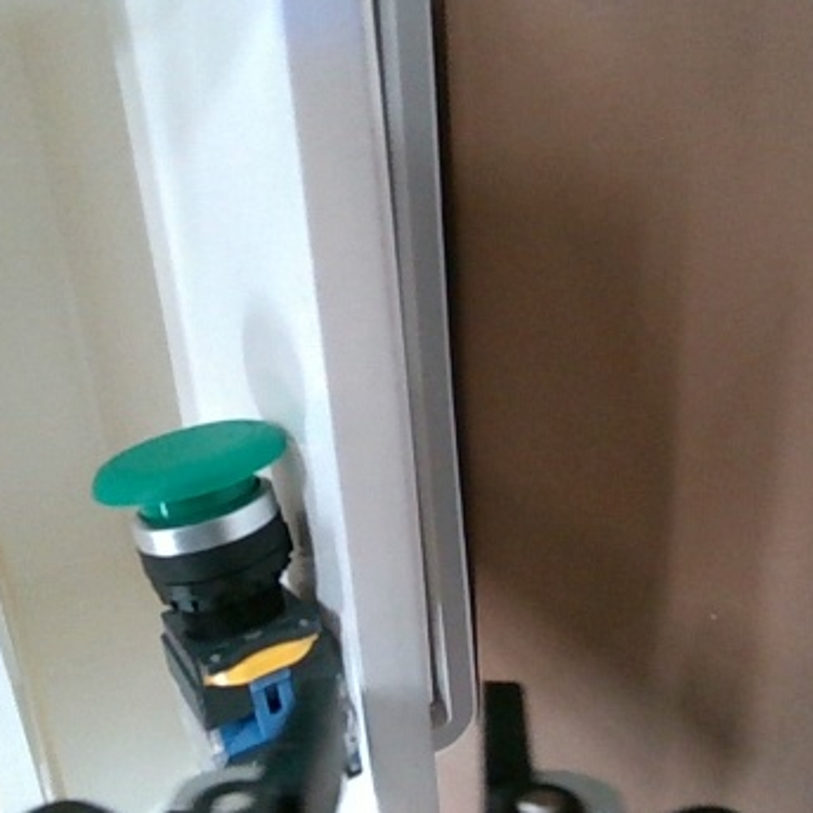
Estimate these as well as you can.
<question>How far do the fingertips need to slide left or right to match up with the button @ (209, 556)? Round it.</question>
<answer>4 cm to the left.</answer>
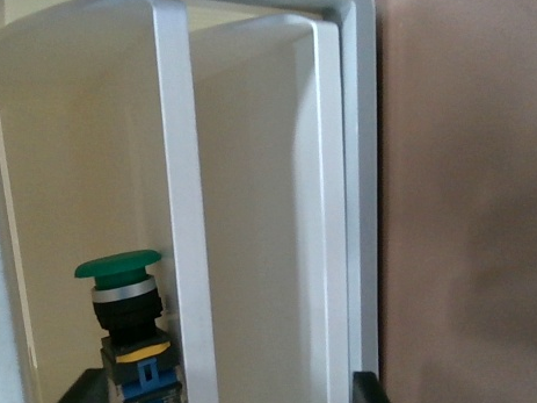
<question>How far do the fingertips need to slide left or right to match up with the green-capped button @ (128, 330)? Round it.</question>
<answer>5 cm to the left.</answer>
